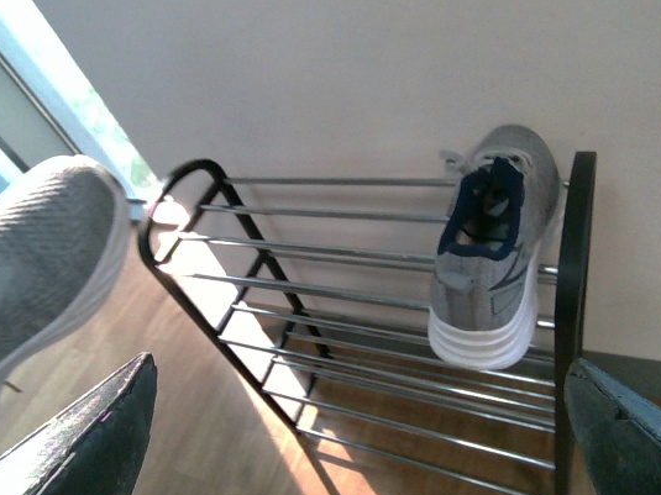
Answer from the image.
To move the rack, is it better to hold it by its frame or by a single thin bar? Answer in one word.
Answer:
Frame
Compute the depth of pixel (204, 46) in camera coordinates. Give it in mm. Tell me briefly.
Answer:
I'd estimate 561 millimetres.
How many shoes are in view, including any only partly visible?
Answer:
There are two shoes in view.
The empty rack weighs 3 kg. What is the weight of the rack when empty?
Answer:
The empty rack weighs 3 kg.
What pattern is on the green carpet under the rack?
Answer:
No green carpet; the floor is brown.
